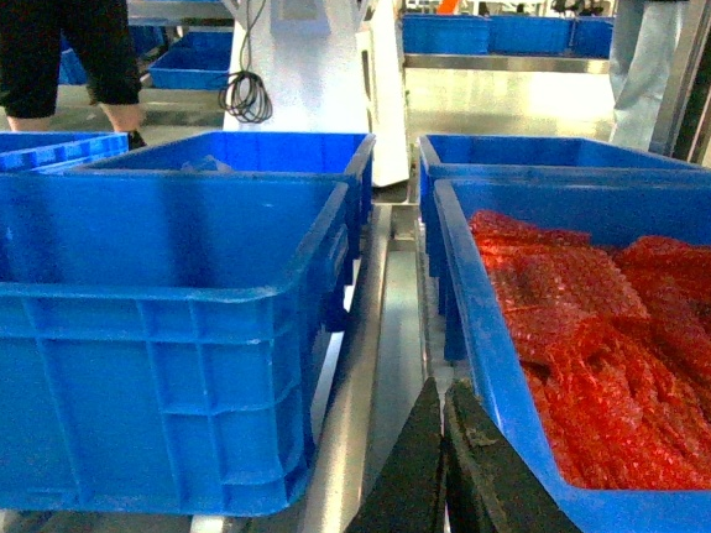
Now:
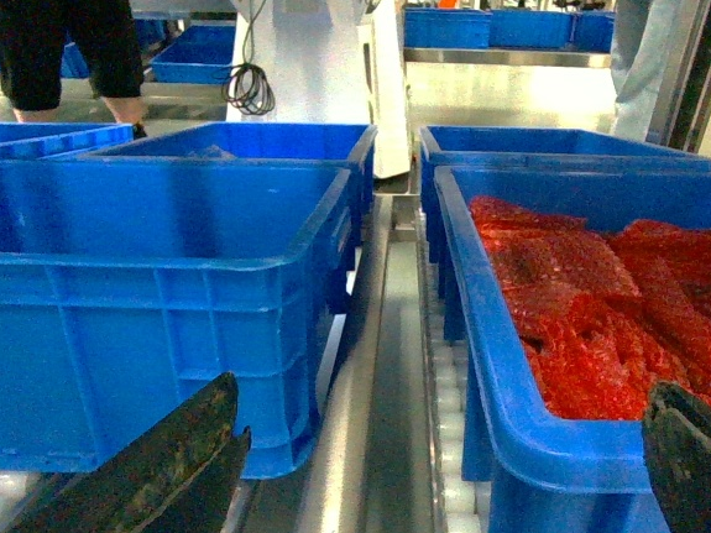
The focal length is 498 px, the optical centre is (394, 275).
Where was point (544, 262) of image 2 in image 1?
[548, 281]
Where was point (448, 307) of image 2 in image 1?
[448, 323]
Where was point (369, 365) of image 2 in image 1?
[367, 386]
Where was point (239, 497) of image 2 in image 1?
out of view
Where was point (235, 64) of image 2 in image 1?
[232, 72]
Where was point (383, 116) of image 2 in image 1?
[382, 124]
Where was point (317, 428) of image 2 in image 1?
[312, 457]
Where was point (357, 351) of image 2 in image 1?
[356, 371]
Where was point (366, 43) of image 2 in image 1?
[365, 50]
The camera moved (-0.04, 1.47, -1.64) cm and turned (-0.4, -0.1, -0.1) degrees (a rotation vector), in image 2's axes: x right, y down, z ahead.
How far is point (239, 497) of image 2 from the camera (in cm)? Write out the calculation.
Same point in image 1: out of view, so can't triangulate
Depth by eye: about 34.2 cm
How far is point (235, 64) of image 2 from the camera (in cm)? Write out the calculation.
Same point in image 1: (232, 72)
Lens distortion: small
Corrected for the turn = (232, 72) rotated by (0.4, 0.1, 0.1) degrees = (233, 68)
Parallax in y = 68 - 64 = 4 px, too small to triangulate
Depth by eye: about 132.0 cm
